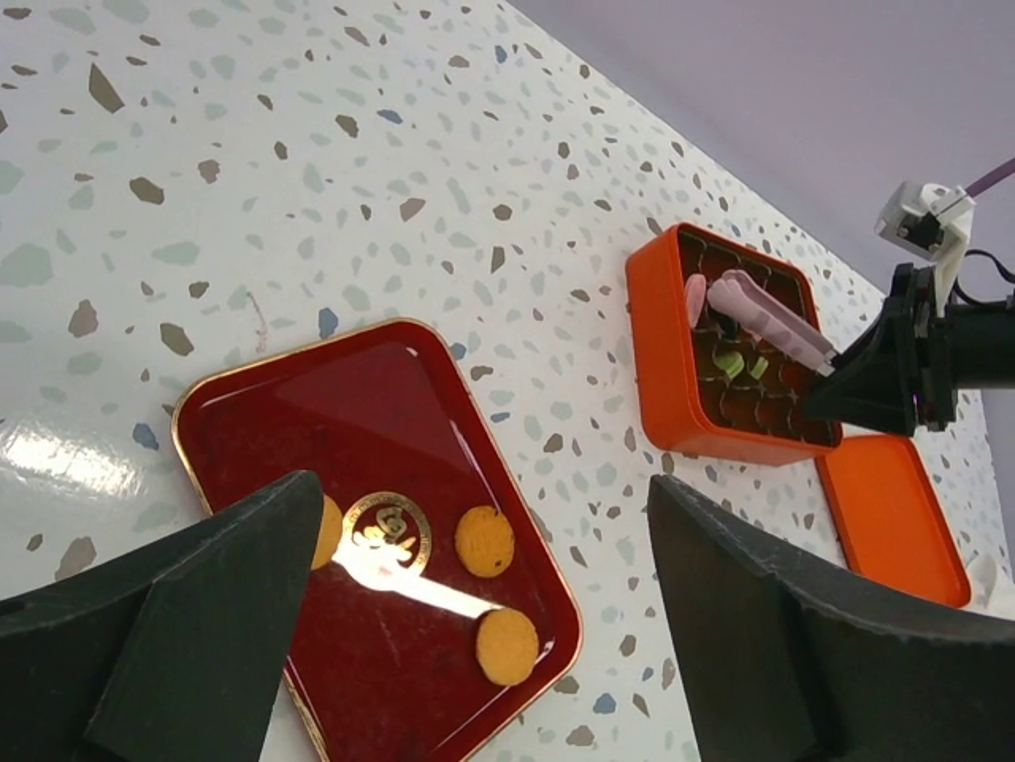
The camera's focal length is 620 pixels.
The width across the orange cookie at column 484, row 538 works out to 38 mm.
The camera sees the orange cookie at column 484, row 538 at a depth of 382 mm.
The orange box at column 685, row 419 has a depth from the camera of 457 mm.
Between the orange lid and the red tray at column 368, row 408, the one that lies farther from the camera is the orange lid.
